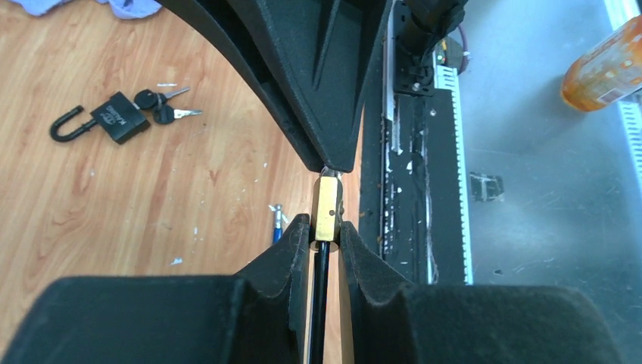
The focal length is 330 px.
The distance from the camera to the black padlock @ (113, 117) comes out to 41.5 centimeters.
The orange bottle @ (609, 64) lies at a distance from the spot at pixel (516, 69) of about 13.5 centimeters.
How much farther the orange bottle @ (609, 64) is than the spot at pixel (34, 268) from the camera: 14.2 centimeters.
The small brass lock @ (327, 212) has a depth from the camera of 12.3 centimeters.
The distance separating the black padlock @ (113, 117) and the small brass lock @ (327, 212) is roughly 41.1 centimeters.
The spot at pixel (378, 111) appears at a camera distance of 53.0 centimeters.
The distance between the lens and the spot at pixel (340, 219) is 13.2 centimeters.
The distance from the camera to the spot at pixel (468, 76) comes out to 57.8 centimeters.
